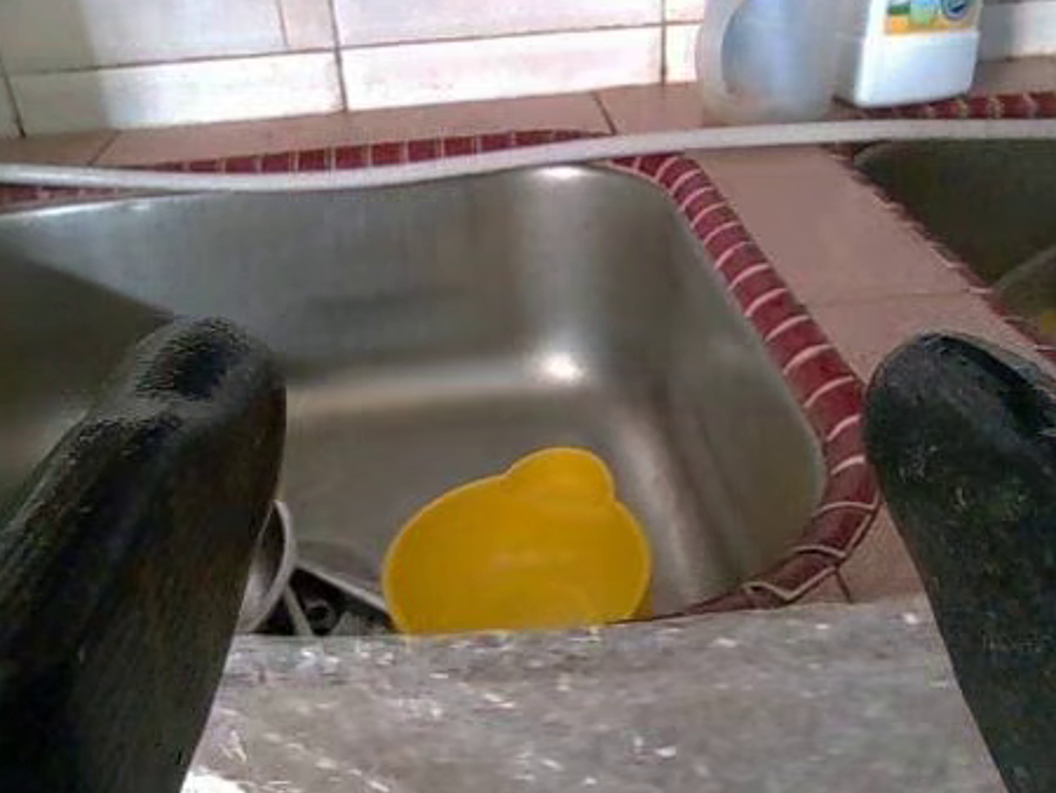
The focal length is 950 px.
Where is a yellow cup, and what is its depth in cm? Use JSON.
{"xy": [517, 545], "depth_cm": 40.2}
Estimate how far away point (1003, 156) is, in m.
0.498
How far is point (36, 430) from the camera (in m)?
0.507
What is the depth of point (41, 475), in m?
0.070
